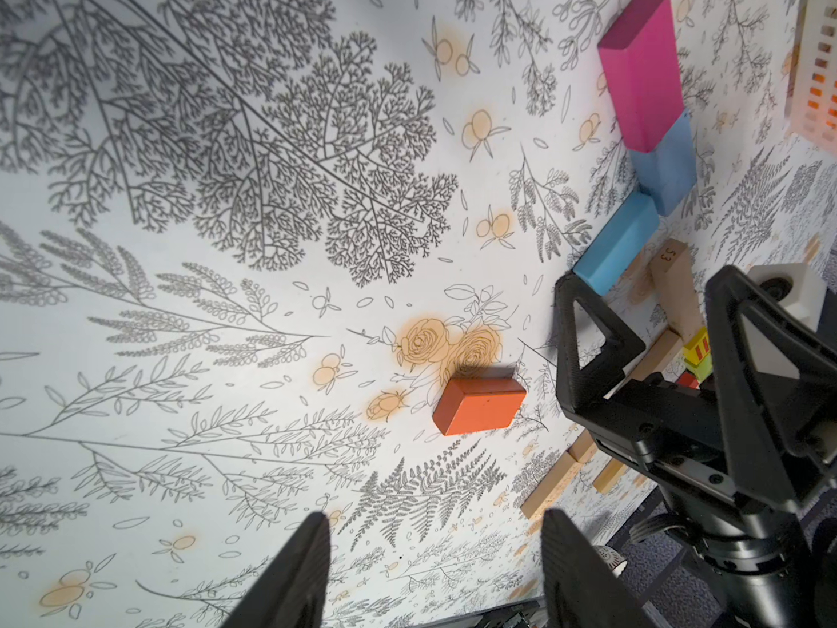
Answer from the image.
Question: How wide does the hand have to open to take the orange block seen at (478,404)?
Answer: Approx. 0.033m

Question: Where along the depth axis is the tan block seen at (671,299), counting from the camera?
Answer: Approx. 0.319m

